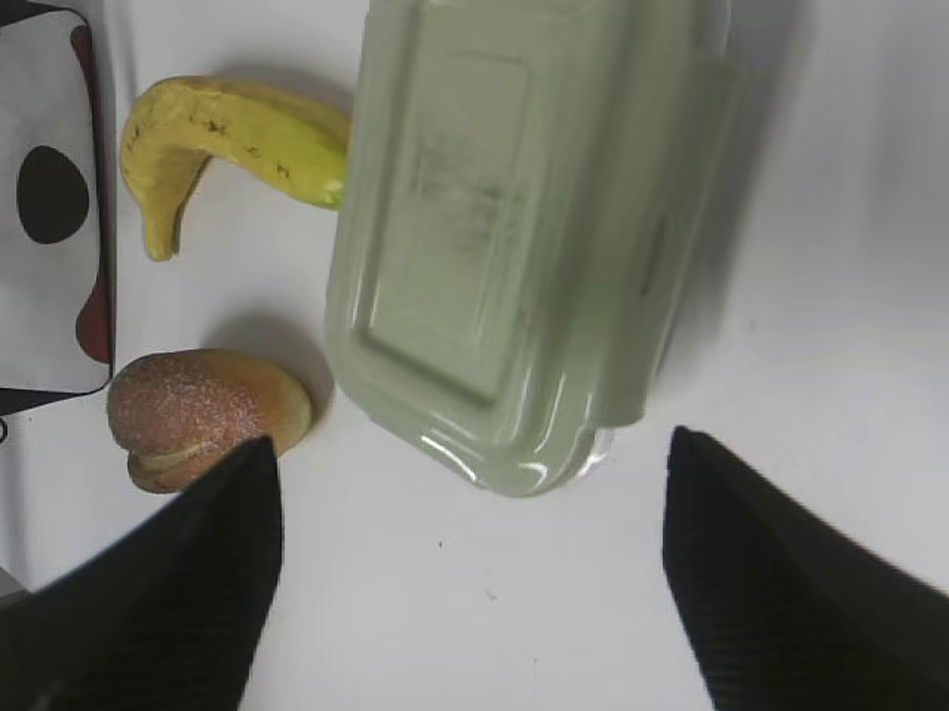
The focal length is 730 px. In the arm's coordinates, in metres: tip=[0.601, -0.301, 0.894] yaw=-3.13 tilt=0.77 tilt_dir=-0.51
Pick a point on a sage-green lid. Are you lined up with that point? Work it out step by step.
Sage-green lid: pixel (539, 141)
Spot straight below the gripper: (711, 396)
Gap right in the picture ≈ -0.020 m
Gap up in the picture ≈ 0.065 m
Picture right, in the arm's axes = (cos(yaw), sin(yaw)) = (cos(-3.13), sin(-3.13)) = (-1.000, -0.012)
Picture up, in the arm's axes = (-sin(yaw), cos(yaw)) = (0.012, -1.000)
Move = gap right × picture right + gap up × picture up = -0.020 × (-1.000, -0.012) + 0.065 × (0.012, -1.000) = (0.021, -0.065) m
Target = tip + move = (0.601, -0.301) + (0.021, -0.065) = (0.622, -0.366) m
Distance to move = √(0.021² + (-0.065)²) = 0.068 m
Lined up (within 0.02 m)? 0.068 ≥ 0.02, so no
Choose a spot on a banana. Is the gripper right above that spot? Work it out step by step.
Banana: pixel (186, 122)
Spot straight below the gripper: (711, 396)
Gap right in the picture ≈ -0.219 m
Gap up in the picture ≈ 0.101 m
Picture right, in the arm's axes = (cos(yaw), sin(yaw)) = (cos(-3.13), sin(-3.13)) = (-1.000, -0.012)
Picture up, in the arm's axes = (-sin(yaw), cos(yaw)) = (0.012, -1.000)
Move = gap right × picture right + gap up × picture up = -0.219 × (-1.000, -0.012) + 0.101 × (0.012, -1.000) = (0.220, -0.098) m
Target = tip + move = (0.601, -0.301) + (0.220, -0.098) = (0.821, -0.399) m
Distance to move = √(0.220² + (-0.098)²) = 0.241 m
Lined up (within 0.02 m)? 0.241 ≥ 0.02, so no
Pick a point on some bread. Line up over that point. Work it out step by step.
Bread: pixel (183, 408)
Spot straight below the gripper: (711, 396)
Gap right in the picture ≈ -0.205 m
Gap up in the picture ≈ -0.020 m
Picture right, in the arm's axes = (cos(yaw), sin(yaw)) = (cos(-3.13), sin(-3.13)) = (-1.000, -0.012)
Picture up, in the arm's axes = (-sin(yaw), cos(yaw)) = (0.012, -1.000)
Move = gap right × picture right + gap up × picture up = -0.205 × (-1.000, -0.012) + (-0.020) × (0.012, -1.000) = (0.205, 0.022) m
Target = tip + move = (0.601, -0.301) + (0.205, 0.022) = (0.806, -0.279) m
Distance to move = √(0.205² + 0.022²) = 0.206 m
Already lined up (within 0.02 m)? 0.206 ≥ 0.02, so no
